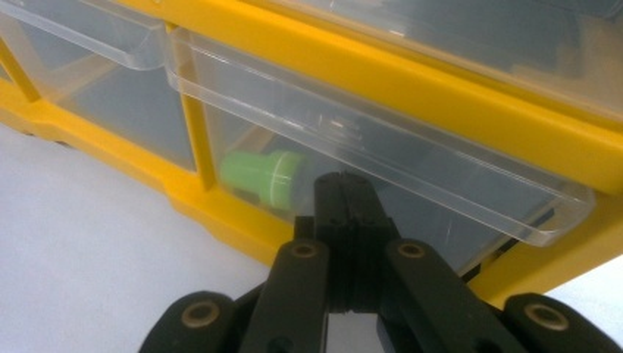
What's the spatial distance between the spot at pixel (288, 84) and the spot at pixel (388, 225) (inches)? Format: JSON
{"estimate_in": 1.8}
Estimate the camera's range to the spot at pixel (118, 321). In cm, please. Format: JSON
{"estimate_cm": 13.7}
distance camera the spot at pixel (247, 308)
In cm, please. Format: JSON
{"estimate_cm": 6.2}
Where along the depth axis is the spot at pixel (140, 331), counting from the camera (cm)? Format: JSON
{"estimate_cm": 13.6}
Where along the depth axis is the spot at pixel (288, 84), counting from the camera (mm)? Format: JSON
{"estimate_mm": 87}
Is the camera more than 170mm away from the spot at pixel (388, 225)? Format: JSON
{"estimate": false}
